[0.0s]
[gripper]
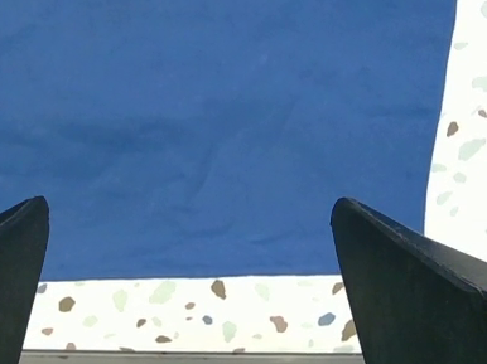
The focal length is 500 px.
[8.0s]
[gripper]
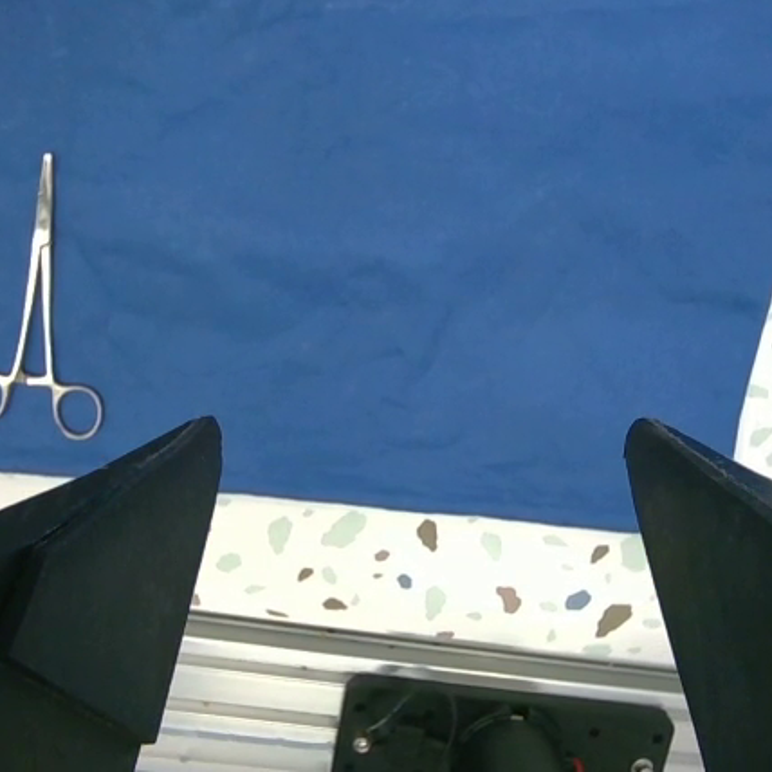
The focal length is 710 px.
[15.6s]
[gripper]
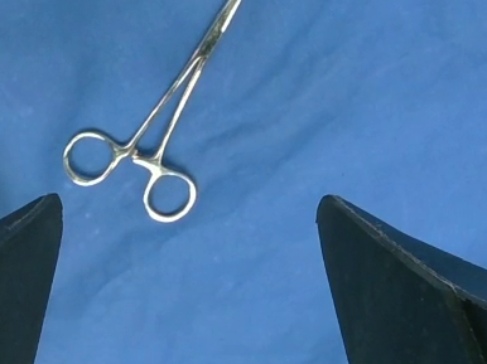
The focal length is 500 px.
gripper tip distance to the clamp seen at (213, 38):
9.1 centimeters
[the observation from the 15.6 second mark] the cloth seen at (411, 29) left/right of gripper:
Right
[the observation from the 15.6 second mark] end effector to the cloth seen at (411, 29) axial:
9.8 centimeters
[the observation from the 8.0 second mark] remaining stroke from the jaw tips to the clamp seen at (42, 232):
18.2 centimeters
